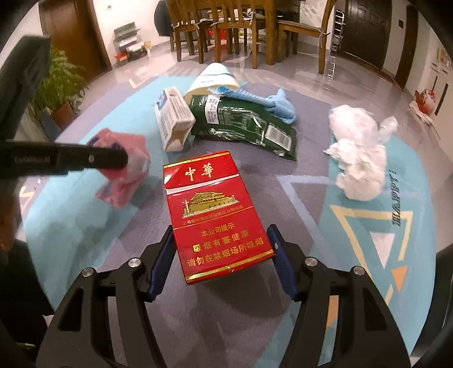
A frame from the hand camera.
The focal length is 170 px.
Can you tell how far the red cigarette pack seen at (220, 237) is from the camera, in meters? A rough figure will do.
0.10 meters, roughly.
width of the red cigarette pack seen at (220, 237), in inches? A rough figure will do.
I'd estimate 2 inches.
